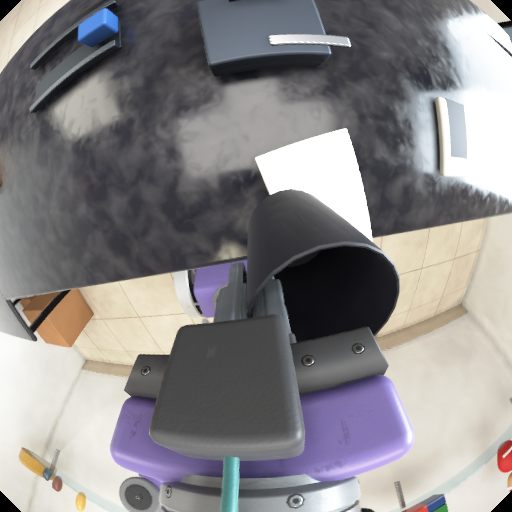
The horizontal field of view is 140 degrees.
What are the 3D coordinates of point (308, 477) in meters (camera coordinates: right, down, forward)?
(0.013, 0.053, 0.028)

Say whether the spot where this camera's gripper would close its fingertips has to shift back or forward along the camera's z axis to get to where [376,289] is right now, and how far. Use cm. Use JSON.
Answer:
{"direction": "back", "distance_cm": 3.2}

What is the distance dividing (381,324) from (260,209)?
13.4 cm

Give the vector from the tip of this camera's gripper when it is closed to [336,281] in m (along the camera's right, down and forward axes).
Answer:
(0.075, 0.008, 0.021)

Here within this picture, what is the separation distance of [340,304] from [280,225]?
0.287 ft

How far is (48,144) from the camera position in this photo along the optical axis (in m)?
0.226

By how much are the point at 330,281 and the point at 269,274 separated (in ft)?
0.380

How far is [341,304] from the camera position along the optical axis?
15.8cm

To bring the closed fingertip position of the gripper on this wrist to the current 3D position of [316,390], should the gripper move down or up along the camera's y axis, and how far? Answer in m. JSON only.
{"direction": "down", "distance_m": 0.026}

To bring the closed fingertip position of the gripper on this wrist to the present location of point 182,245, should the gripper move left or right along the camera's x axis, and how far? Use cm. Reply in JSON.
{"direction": "left", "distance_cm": 12.3}

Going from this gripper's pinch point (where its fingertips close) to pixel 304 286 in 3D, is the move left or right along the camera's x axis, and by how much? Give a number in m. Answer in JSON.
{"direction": "right", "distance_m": 0.050}

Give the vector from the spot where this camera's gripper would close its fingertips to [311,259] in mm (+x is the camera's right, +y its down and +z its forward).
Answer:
(66, -11, 75)

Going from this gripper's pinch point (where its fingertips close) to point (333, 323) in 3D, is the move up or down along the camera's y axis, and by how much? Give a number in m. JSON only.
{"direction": "down", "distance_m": 0.037}

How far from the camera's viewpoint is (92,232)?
32.2 cm

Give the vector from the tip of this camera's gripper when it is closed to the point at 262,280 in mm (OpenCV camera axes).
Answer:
(5, -4, -64)

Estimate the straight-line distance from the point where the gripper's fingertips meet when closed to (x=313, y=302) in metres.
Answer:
0.063

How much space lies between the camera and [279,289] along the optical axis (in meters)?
0.114

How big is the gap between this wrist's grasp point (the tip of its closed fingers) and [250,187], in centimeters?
18.6

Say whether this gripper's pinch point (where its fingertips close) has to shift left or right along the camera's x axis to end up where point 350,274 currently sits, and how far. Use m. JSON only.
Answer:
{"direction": "right", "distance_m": 0.082}

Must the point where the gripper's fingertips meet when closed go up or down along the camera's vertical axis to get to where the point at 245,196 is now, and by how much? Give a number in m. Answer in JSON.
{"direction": "up", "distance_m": 0.105}
